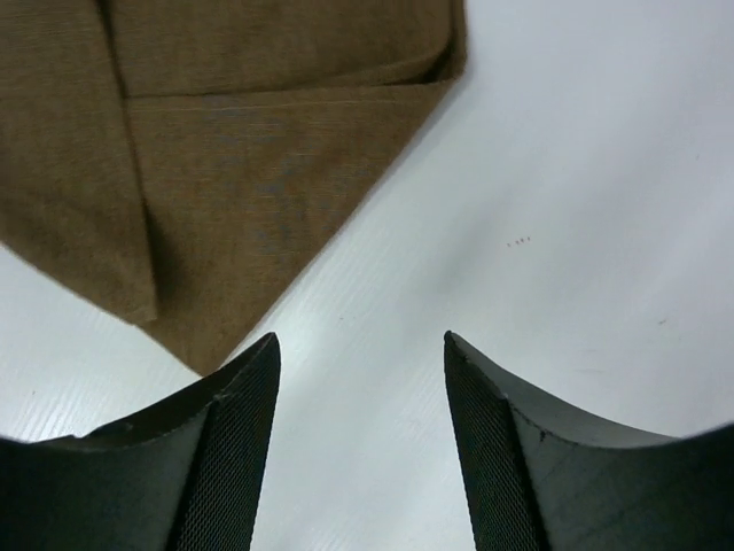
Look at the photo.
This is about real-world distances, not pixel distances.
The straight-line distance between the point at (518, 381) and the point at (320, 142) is 19.5 cm.
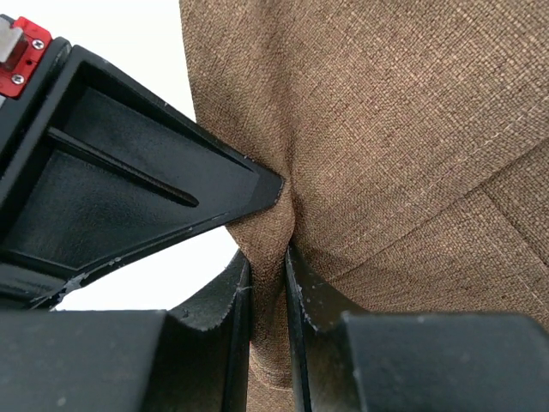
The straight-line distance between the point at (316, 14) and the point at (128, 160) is 8.1 cm.
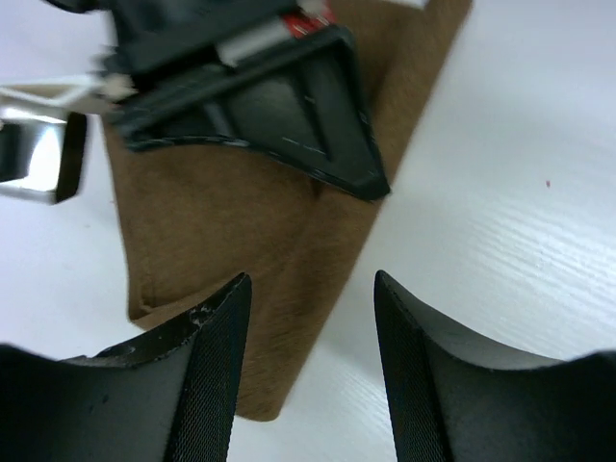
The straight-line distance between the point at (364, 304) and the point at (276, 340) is 5.2 cm.
